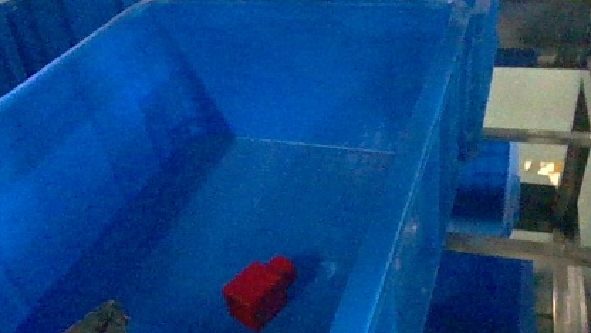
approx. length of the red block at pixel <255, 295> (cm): 6.2
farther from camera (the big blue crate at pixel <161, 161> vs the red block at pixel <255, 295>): big blue crate
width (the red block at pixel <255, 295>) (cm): 4.2
